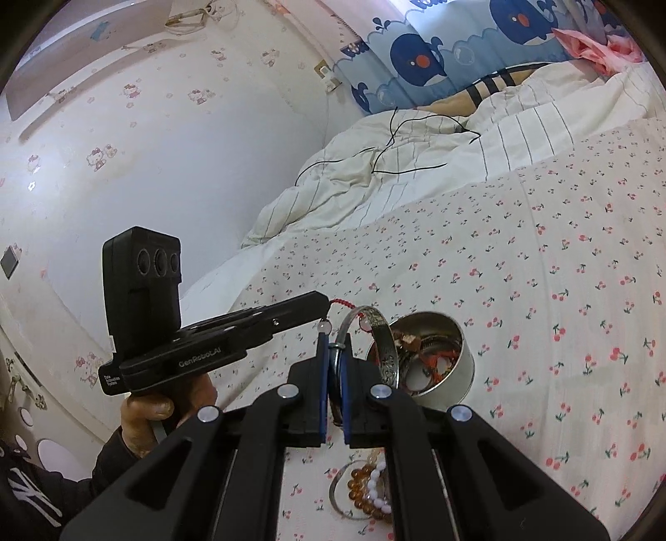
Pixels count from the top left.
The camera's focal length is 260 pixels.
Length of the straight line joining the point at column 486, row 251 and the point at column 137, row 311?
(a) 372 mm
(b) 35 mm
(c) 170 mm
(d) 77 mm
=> a
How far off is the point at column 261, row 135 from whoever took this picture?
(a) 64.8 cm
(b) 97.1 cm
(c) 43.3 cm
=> b
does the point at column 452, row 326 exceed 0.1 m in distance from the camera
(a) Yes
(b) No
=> a
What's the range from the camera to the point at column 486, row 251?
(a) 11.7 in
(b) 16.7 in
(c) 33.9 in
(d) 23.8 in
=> a
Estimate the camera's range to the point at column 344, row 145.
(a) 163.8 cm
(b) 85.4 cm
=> b
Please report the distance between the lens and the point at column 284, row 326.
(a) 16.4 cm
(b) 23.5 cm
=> a
